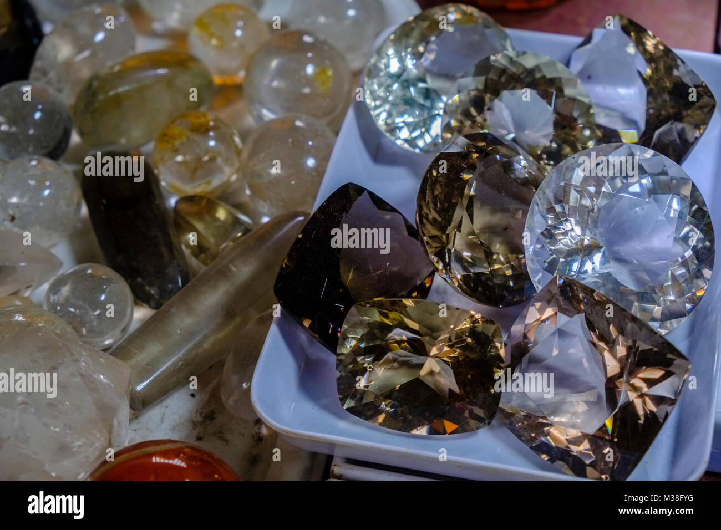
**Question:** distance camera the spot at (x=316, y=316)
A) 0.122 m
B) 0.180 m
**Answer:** B

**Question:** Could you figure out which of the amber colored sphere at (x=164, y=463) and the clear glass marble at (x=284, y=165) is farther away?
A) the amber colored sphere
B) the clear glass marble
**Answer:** B

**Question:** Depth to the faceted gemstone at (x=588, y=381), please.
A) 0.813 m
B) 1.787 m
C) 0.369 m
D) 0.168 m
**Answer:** D

